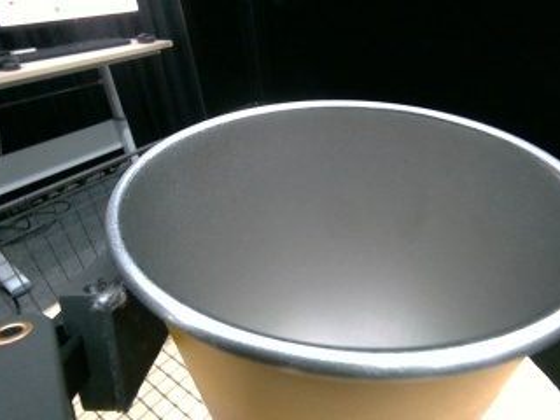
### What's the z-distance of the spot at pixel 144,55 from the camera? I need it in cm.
156.8 cm.

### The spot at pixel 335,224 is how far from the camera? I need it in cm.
10.4 cm.

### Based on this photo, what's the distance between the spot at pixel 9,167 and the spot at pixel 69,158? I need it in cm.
24.1 cm.

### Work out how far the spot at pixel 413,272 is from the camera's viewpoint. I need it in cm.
9.8 cm.

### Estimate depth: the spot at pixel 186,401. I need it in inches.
11.7 in.

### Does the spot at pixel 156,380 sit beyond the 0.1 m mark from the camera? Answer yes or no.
Yes.

